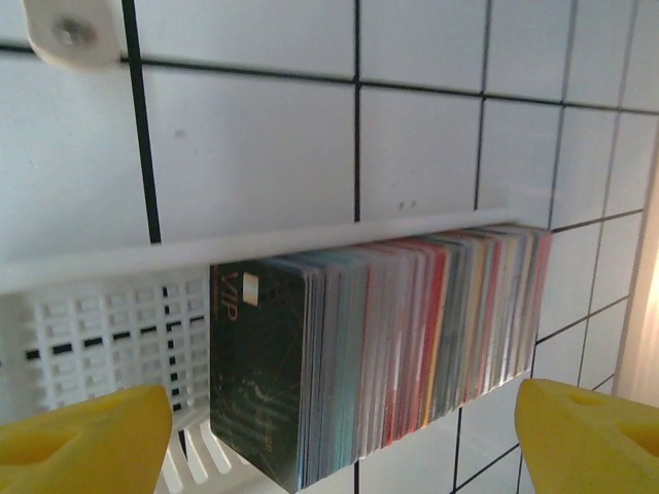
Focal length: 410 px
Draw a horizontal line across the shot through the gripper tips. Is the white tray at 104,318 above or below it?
Above.

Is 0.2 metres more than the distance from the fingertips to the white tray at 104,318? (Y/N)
Y.

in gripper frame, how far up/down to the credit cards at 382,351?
Down by 3.4 centimetres.

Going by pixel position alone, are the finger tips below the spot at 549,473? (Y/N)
N.

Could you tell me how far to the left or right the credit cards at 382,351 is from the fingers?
Right by 1.9 centimetres.

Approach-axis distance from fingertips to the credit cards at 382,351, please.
5.7 centimetres.

